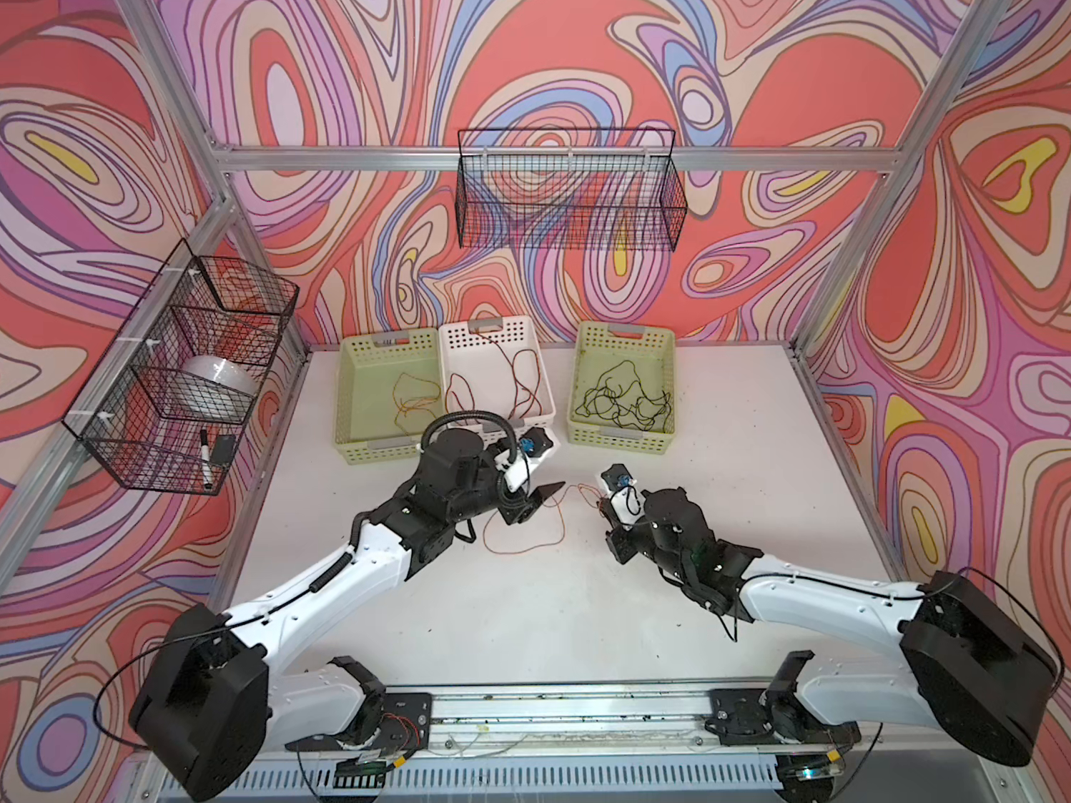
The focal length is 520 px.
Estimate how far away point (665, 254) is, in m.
1.12
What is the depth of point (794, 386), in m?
1.18
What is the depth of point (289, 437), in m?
1.07
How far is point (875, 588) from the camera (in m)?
0.50
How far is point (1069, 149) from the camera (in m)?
0.66
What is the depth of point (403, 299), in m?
1.18
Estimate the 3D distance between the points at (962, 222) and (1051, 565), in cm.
51.1
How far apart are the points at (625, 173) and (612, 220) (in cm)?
9.9
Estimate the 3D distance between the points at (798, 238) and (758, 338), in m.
0.29
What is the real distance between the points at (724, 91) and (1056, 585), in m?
0.86
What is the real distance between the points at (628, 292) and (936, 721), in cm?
90.1
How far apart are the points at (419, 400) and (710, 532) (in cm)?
64.0
